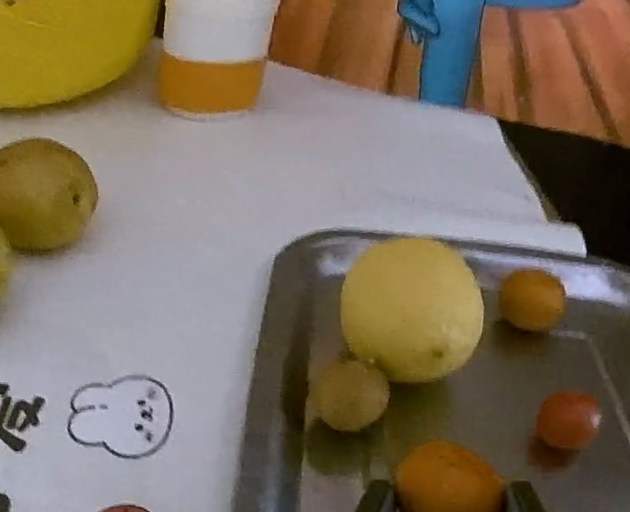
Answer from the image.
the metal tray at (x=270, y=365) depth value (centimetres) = 24.1
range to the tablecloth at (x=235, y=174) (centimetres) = 39.1
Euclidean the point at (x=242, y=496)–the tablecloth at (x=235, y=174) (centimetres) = 23.6
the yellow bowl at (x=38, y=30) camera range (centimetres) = 37.1
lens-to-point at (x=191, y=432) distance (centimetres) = 22.3
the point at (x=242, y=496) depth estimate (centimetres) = 19.0
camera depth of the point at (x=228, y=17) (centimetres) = 41.3
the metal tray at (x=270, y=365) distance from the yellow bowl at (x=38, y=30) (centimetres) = 28.0
